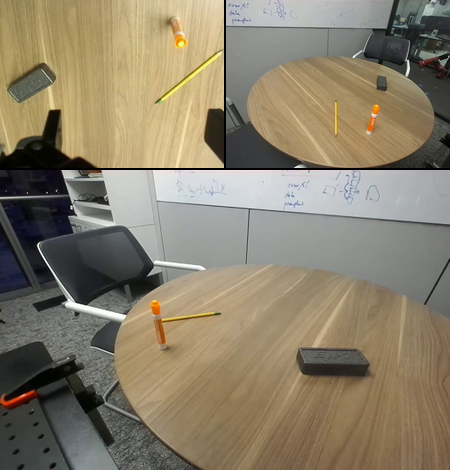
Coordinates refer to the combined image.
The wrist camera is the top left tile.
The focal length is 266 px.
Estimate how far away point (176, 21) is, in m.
0.518
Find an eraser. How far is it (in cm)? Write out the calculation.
Location: (32, 82)
Edges: (25, 73), (37, 93)
Apparent size = √((37 − 25)² + (93 − 73)²) = 23 px
True size ≈ 5.7 cm
Depth = focal length × true size / apparent size = 266 × 5.7 / 23 = 65.9 cm
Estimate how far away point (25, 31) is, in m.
0.620
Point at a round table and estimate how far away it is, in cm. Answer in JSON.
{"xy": [91, 52], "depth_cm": 61.1}
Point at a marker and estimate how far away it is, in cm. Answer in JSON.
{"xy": [176, 29], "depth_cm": 50.0}
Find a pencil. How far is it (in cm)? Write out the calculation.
Location: (189, 77)
Edges: (156, 104), (222, 50)
Apparent size = √((222 − 156)² + (104 − 50)²) = 85 px
True size ≈ 18.6 cm
Depth = focal length × true size / apparent size = 266 × 18.6 / 85 = 58.2 cm
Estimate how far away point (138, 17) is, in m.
0.547
